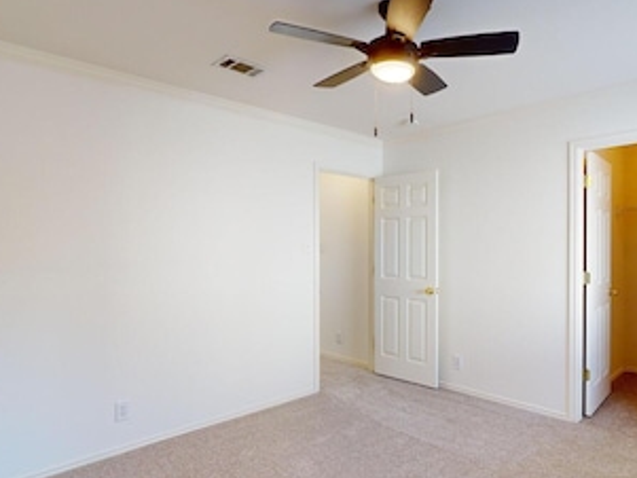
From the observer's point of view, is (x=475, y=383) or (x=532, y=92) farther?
(x=475, y=383)

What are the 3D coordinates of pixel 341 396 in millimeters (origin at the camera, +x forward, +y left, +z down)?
(3976, -246, 1351)

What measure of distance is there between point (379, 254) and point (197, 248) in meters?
1.85

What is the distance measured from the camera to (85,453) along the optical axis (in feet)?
9.74

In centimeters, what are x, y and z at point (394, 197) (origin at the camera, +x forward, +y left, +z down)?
(443, -78, -38)

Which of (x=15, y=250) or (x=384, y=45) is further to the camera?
(x=15, y=250)

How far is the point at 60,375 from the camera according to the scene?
2.90m

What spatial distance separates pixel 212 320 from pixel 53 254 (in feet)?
3.61

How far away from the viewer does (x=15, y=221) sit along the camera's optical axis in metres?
2.79

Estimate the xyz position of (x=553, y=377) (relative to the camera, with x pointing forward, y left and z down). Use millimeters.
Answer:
(3302, -1793, 1045)

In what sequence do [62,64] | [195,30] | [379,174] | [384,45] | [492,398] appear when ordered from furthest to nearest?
[379,174] → [492,398] → [62,64] → [195,30] → [384,45]

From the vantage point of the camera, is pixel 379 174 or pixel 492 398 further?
pixel 379 174

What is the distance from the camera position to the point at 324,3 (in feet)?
6.90

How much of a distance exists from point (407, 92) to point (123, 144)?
187cm

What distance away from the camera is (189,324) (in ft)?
11.2

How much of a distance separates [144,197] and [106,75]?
0.76m

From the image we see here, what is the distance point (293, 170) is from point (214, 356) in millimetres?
1602

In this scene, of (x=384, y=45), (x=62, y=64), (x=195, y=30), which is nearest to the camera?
(x=384, y=45)

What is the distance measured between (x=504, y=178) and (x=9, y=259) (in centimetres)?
330

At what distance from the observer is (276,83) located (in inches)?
125

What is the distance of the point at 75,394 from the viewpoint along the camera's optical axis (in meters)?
2.94

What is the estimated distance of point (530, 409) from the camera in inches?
135

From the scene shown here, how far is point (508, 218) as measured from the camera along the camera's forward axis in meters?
3.58
